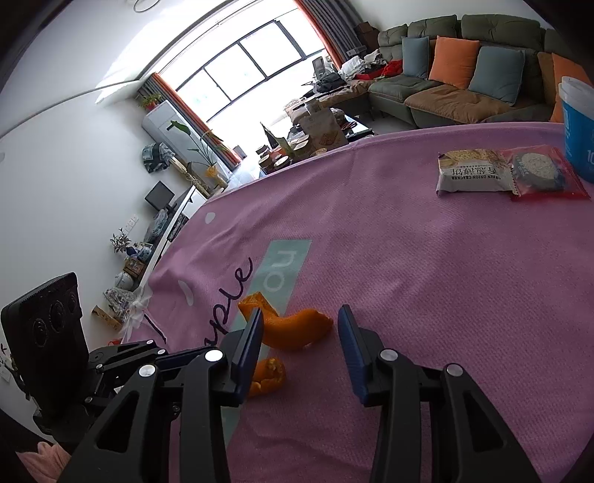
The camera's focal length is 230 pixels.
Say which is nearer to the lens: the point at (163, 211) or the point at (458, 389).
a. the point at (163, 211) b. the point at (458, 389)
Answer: b. the point at (458, 389)
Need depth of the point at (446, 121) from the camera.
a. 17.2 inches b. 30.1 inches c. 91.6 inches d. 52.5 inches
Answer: b. 30.1 inches
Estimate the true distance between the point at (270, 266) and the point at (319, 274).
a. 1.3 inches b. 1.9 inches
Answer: b. 1.9 inches
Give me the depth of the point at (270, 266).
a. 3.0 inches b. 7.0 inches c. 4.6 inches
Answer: b. 7.0 inches
